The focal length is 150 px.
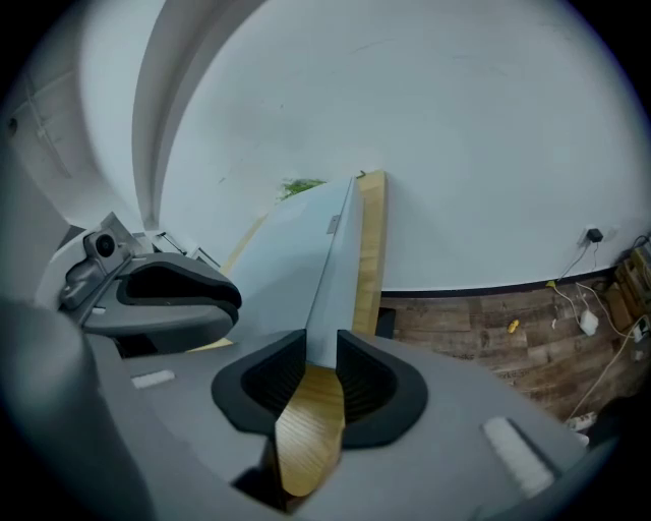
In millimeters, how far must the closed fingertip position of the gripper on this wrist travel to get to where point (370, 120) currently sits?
485

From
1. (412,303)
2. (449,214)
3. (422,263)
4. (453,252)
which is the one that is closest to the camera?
(449,214)

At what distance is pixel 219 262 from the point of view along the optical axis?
5.366 feet

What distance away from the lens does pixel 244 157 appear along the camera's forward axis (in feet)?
1.676

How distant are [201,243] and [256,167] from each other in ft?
4.570

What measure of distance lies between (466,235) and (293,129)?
2.317 feet

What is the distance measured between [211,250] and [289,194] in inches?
58.65

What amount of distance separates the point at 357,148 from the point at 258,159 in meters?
0.371

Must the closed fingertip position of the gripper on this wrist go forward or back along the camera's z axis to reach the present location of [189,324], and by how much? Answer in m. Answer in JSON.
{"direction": "back", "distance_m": 0.047}

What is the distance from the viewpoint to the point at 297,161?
18.70 inches

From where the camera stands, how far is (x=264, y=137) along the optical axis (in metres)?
0.432

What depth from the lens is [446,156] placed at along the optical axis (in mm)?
311

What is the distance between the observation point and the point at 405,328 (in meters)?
0.841

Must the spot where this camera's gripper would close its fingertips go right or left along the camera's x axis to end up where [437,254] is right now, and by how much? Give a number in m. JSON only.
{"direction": "right", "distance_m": 0.492}

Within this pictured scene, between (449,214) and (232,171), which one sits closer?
(449,214)

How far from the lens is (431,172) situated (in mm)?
361

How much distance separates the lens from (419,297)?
84.7 cm

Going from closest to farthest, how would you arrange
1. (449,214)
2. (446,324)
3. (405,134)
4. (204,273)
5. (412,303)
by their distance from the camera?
(204,273)
(405,134)
(449,214)
(446,324)
(412,303)

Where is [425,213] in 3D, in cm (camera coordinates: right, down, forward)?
(34.9, -15.4, 46.3)

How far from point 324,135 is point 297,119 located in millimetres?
99

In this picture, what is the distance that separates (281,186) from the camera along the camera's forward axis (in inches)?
22.65

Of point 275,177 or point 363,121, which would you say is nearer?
point 363,121

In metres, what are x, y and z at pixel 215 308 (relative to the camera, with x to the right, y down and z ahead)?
(-0.062, 0.029, 0.074)

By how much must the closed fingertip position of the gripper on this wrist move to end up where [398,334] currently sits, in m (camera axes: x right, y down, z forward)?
(0.468, 0.423, 0.742)

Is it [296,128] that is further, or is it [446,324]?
[446,324]

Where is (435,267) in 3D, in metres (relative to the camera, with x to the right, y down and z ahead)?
(0.518, 0.042, 0.623)

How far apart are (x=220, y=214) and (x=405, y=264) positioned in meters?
1.119
